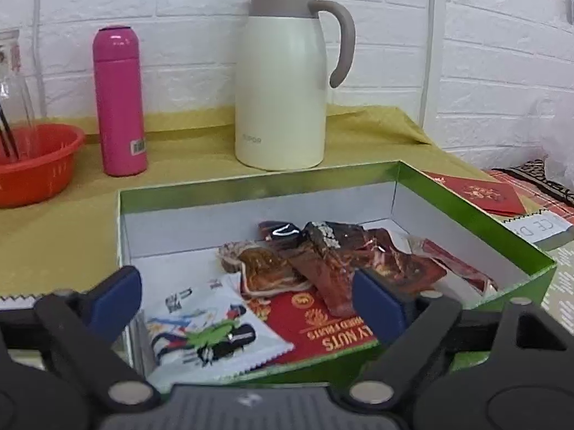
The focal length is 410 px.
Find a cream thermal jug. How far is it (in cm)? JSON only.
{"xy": [281, 82], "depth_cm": 52.9}
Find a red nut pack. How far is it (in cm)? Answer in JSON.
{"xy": [314, 328], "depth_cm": 23.8}
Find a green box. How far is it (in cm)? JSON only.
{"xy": [510, 241], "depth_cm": 27.0}
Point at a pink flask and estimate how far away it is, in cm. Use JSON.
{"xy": [119, 101], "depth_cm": 50.8}
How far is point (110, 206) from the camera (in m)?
0.451
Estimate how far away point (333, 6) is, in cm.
48.7
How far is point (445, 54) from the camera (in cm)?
71.4
